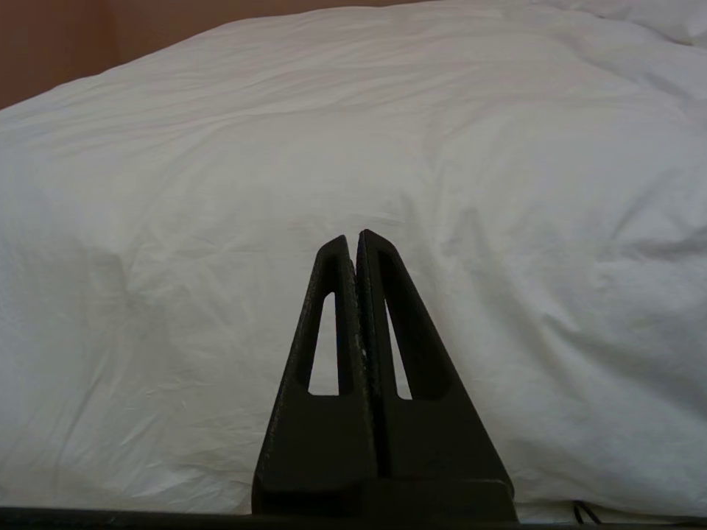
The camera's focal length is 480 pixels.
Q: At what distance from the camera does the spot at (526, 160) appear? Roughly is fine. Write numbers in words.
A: four hundred ninety-seven millimetres
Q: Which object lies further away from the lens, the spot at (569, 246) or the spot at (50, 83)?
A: the spot at (50, 83)
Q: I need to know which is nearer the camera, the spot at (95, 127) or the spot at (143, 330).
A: the spot at (143, 330)
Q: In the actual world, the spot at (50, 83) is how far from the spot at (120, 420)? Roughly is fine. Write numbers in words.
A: two thousand twenty-five millimetres
